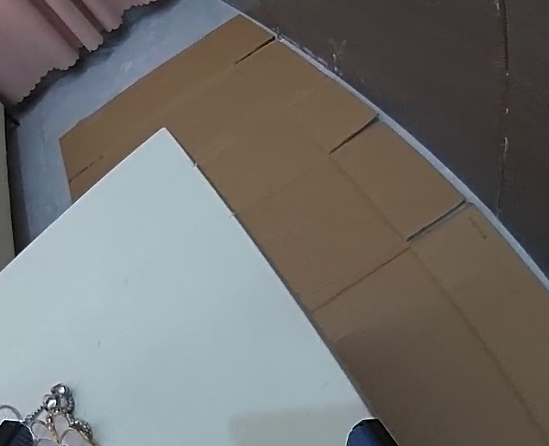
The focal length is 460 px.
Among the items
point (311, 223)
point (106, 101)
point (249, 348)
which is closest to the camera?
point (249, 348)

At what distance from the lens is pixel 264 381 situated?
0.632 feet

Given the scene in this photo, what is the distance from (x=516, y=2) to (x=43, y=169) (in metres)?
1.248

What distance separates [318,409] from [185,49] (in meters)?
1.280

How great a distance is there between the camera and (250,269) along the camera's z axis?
22.8 cm

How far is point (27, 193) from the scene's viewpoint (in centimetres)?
118.9

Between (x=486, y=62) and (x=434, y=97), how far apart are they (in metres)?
0.171

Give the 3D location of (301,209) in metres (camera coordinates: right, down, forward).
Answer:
(0.047, -0.024, 0.801)

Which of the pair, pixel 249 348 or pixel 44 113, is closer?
pixel 249 348

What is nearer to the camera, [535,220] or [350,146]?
[535,220]

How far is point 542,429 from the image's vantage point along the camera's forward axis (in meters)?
0.478

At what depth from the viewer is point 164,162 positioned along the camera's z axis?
0.980 ft

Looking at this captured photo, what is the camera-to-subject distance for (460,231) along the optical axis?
26.53 inches

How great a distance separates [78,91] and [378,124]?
104.4 centimetres

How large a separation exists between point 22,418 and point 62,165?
1089mm

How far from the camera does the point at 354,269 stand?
0.701 meters

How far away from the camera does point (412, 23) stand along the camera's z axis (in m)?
0.566

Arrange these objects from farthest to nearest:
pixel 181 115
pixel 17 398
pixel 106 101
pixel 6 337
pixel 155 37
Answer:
pixel 155 37 → pixel 106 101 → pixel 181 115 → pixel 6 337 → pixel 17 398

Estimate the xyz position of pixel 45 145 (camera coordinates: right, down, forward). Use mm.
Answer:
(-697, -266, 1299)

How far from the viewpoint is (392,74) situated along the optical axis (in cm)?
72.6

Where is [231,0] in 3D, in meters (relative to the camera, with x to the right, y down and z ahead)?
(-0.099, -0.672, 1.261)

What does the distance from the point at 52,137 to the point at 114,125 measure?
0.277 metres

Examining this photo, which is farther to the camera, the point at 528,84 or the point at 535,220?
the point at 535,220
